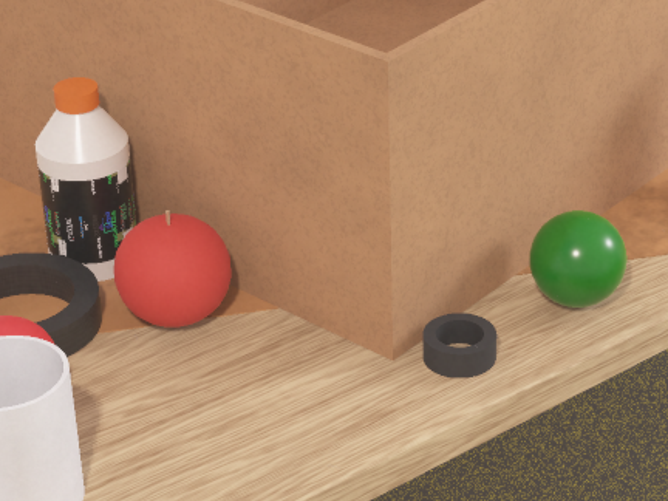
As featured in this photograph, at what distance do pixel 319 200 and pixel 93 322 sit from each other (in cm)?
17.9

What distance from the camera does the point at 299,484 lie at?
1187mm

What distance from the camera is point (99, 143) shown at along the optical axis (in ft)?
4.402

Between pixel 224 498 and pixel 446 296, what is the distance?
0.758ft

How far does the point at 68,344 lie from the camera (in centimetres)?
130.5

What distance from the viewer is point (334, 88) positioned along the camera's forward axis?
1.220 metres

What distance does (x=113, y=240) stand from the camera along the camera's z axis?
1376 mm

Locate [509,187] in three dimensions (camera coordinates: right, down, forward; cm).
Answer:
(12.0, -4.3, 133.3)

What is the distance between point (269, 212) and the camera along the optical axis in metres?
1.315

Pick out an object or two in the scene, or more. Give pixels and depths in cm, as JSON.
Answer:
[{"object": "mug", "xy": [11, 446], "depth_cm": 111.9}, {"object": "ball", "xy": [577, 259], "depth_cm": 130.0}, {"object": "bottle", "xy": [85, 178], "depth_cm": 134.4}]

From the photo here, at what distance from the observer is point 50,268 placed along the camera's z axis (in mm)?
1360

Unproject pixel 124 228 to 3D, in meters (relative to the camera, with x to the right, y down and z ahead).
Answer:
(-0.147, -0.016, 1.380)

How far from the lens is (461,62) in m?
1.238
